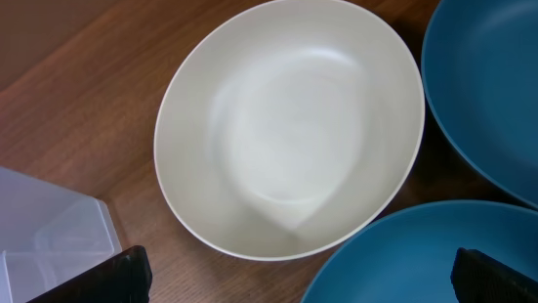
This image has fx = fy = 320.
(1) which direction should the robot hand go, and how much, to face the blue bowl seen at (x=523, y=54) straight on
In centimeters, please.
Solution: You'd go 16.5 centimeters to the right and 3.5 centimeters up.
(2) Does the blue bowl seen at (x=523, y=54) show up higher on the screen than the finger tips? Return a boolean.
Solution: True.
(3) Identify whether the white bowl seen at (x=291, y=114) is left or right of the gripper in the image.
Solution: Pretty sure it's left.
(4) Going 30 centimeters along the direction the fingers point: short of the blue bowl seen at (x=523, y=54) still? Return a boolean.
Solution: false
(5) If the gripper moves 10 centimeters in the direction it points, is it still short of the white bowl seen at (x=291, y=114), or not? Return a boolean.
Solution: true
